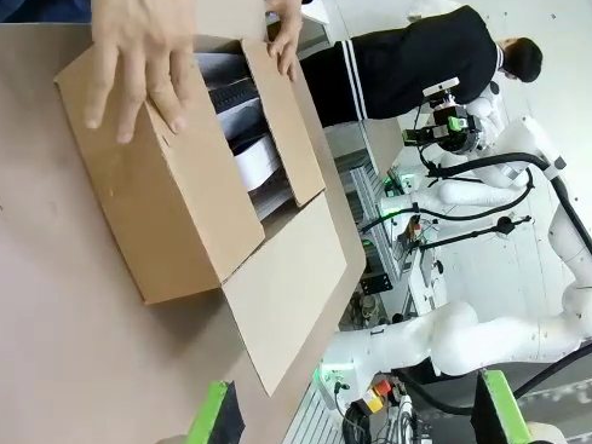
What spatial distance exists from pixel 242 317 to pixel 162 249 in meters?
0.10

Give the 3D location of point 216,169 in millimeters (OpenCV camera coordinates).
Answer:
(-75, -49, 407)

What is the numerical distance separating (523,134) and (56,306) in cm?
86.7

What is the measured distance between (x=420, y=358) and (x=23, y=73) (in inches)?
37.50

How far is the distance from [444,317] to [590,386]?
257.8 cm

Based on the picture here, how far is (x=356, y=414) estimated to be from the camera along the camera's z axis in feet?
3.66

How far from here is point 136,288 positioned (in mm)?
420

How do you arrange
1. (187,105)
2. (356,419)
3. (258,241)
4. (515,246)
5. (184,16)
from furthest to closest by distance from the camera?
1. (515,246)
2. (356,419)
3. (258,241)
4. (187,105)
5. (184,16)

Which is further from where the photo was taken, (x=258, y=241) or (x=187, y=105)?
(x=258, y=241)

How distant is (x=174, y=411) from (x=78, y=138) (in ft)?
0.95

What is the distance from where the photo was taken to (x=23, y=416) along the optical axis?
267 millimetres

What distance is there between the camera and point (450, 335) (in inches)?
37.01

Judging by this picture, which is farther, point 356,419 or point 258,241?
point 356,419

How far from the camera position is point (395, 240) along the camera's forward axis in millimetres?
2115

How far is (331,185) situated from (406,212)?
3.480ft

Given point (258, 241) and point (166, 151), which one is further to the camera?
point (258, 241)

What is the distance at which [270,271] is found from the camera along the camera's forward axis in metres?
0.48

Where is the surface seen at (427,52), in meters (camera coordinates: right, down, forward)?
(0.440, -0.584, 1.380)

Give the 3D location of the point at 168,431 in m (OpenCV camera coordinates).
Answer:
(-0.131, 0.208, 0.395)

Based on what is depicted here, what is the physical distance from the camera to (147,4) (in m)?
0.28

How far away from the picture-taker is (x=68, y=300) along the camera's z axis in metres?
0.34

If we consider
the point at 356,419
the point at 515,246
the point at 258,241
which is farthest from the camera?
the point at 515,246

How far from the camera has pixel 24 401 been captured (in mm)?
273
